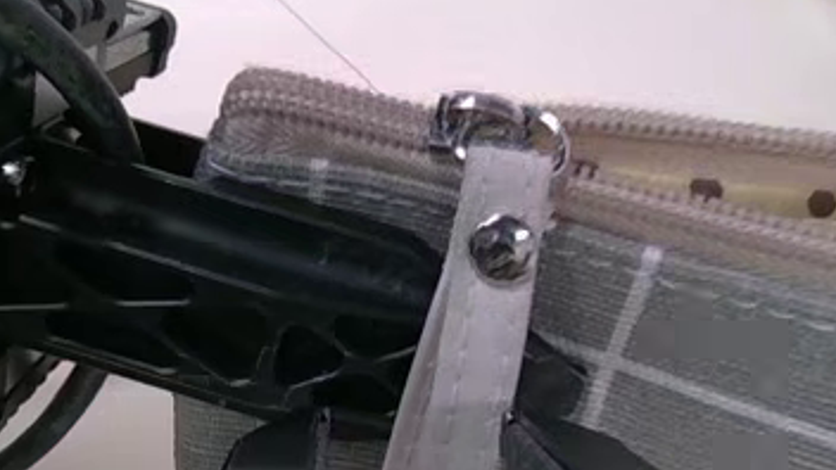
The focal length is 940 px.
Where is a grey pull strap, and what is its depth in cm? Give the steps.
Position in the image: (442, 428)
Edges: (400, 408), (500, 429)
Size in the image = √((500 - 400)² + (429 - 408)²) = 102 px
True size ≈ 1.1 cm
Distance = focal length · true size / size in the image = 940 · 1.1 / 102 = 10.1 cm
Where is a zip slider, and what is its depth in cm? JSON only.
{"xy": [492, 124], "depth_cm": 10.3}
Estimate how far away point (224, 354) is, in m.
0.111
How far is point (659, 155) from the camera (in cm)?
12.2
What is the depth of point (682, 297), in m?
0.106
